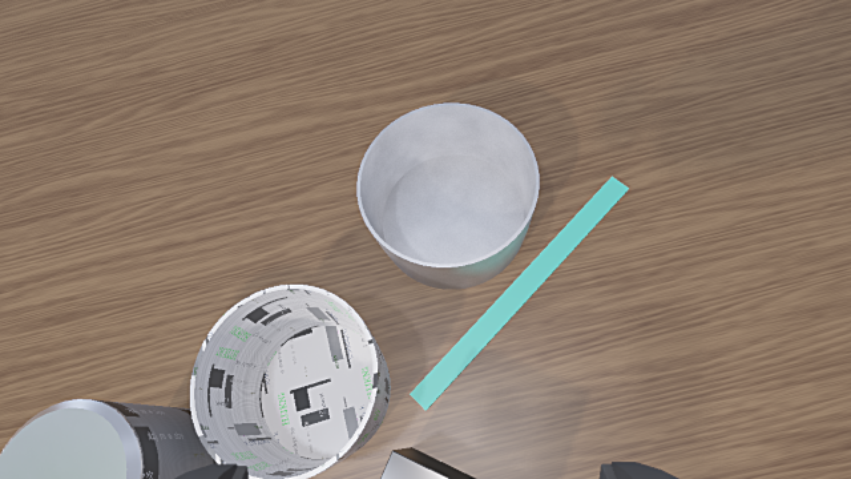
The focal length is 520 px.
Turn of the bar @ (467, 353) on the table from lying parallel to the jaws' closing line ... 45 degrees
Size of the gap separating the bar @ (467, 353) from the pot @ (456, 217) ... 0.011 m
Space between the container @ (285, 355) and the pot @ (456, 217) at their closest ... 0.040 m
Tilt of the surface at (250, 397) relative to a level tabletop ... 84 degrees
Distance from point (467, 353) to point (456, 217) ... 0.095 m
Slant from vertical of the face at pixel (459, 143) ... 4 degrees
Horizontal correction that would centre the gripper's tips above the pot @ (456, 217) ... 0.153 m
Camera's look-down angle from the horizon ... 68 degrees
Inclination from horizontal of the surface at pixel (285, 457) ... 83 degrees
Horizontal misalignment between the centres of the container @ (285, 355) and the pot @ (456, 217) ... 0.145 m
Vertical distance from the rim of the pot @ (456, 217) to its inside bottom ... 0.057 m
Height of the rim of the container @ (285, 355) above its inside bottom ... 0.072 m
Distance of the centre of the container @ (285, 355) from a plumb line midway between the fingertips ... 0.098 m
